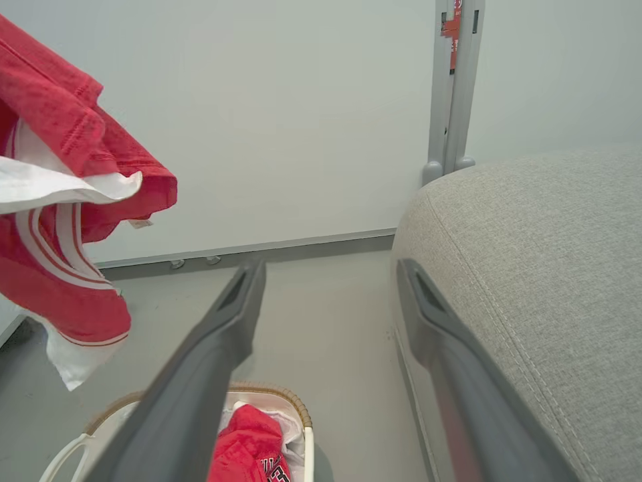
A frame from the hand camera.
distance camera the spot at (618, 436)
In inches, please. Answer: 6.3
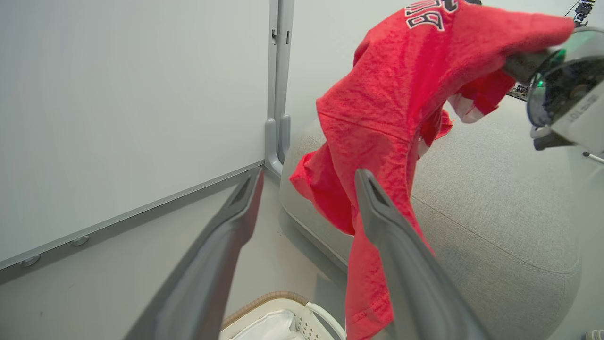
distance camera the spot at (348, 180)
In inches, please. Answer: 7.4
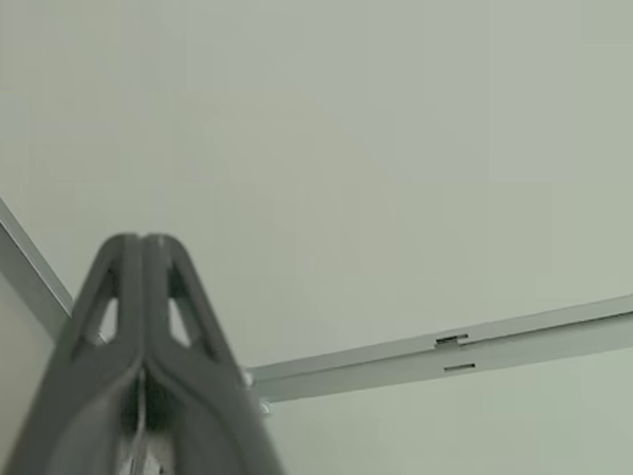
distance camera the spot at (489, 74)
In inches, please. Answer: 27.2
